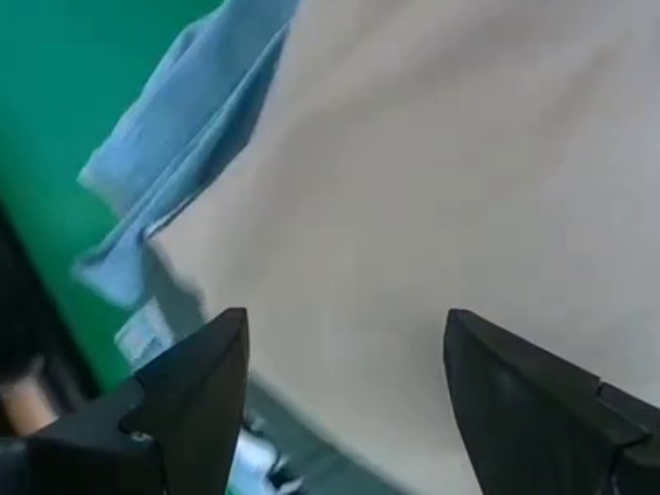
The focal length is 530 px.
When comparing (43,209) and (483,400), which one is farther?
(43,209)

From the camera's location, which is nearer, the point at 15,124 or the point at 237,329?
the point at 237,329

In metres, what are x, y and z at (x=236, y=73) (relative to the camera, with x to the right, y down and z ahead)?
(-0.043, -0.079, 0.236)

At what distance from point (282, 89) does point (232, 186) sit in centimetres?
4.7

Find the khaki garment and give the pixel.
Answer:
(507,153)

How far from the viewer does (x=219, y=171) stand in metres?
0.24

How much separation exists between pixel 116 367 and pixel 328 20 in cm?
19.5

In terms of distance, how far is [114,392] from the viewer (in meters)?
0.07

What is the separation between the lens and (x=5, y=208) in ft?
0.85

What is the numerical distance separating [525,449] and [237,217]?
17.4 cm

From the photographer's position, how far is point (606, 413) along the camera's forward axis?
0.07m

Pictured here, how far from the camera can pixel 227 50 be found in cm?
23.6

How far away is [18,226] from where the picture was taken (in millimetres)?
259

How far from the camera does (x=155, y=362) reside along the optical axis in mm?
77

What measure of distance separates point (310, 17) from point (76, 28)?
0.398 feet

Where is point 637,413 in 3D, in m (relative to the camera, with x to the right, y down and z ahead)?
(0.037, 0.020, 0.067)

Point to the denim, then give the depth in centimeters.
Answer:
(186, 135), 24.1 centimeters

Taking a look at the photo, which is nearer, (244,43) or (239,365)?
(239,365)

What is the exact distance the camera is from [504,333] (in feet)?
0.31
